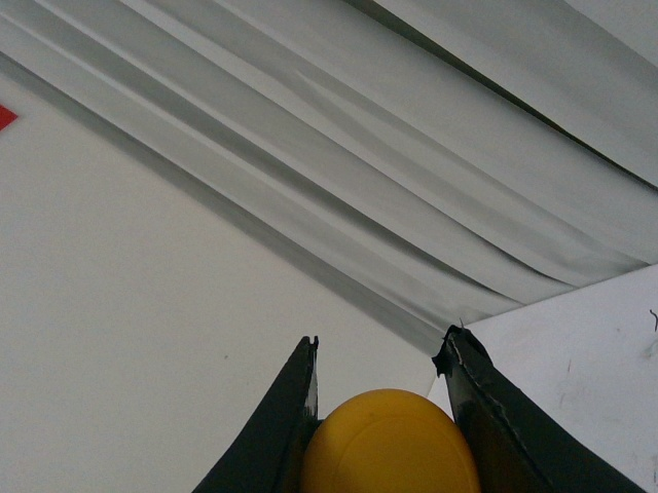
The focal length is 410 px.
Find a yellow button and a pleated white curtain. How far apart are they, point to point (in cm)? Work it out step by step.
Yellow button: at (389, 442), depth ≈ 7.6 cm
Pleated white curtain: at (432, 154), depth ≈ 51.9 cm
Difference across the image ≈ 19.8 cm
Depth difference = 51.9 - 7.6 = 44.3 cm
Distance = sqrt(difference across the image^2 + depth difference^2) = sqrt(19.8^2 + 44.3^2) = 48.5 cm
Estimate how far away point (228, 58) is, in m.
0.53
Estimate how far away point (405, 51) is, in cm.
41.7
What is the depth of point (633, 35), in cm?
30.4
